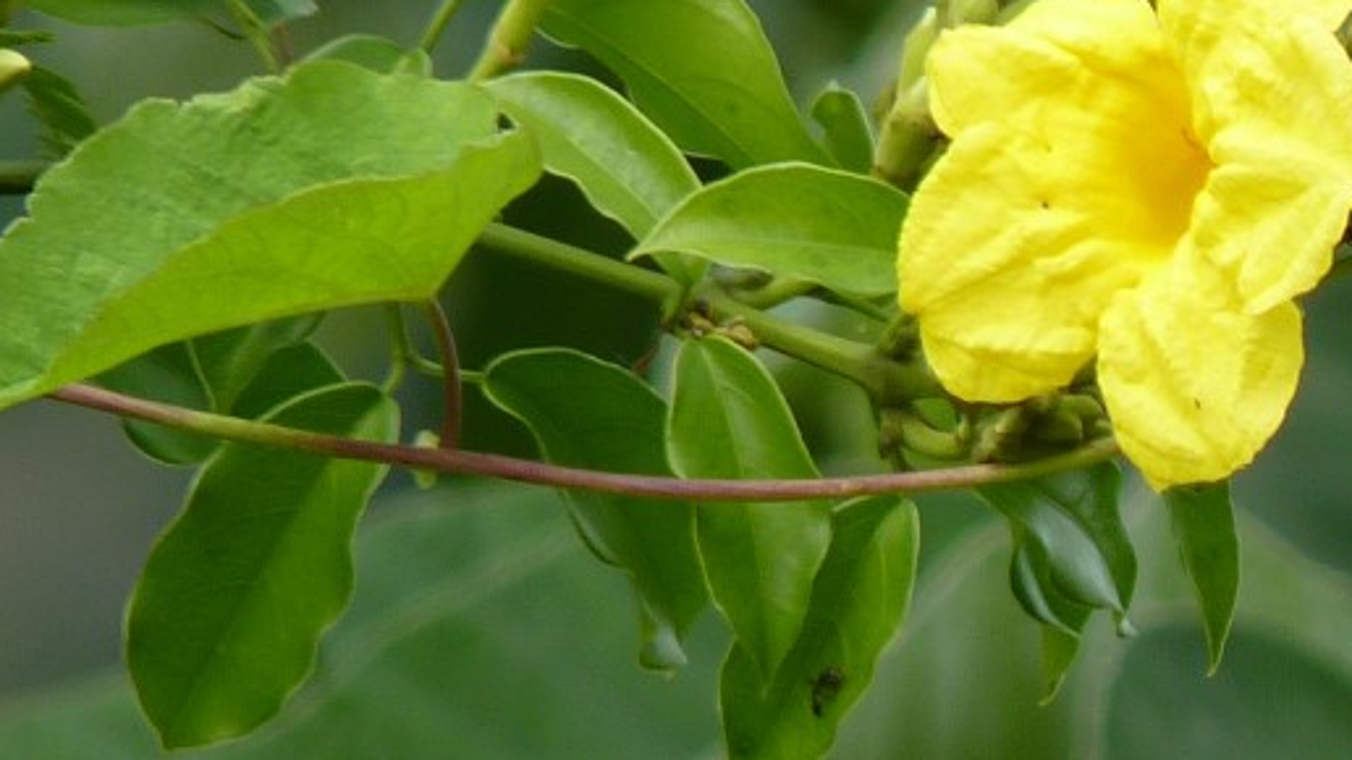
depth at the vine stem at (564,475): 18 inches
